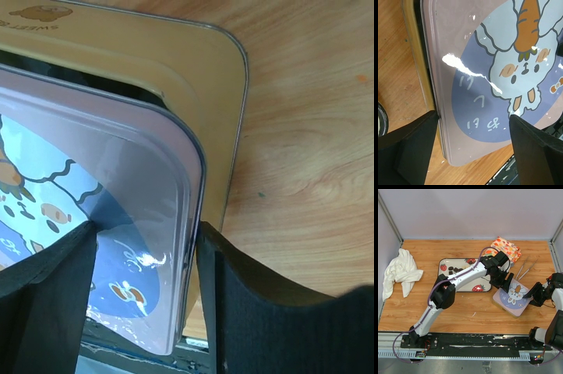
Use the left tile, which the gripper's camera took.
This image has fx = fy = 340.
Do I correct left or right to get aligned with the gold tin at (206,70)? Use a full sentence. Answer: Measured against the claw, the gold tin at (206,70) lies right.
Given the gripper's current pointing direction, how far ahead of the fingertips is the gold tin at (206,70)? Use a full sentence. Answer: Measured along the approach axis, the fingertips are short of the gold tin at (206,70) by 1.2 in.
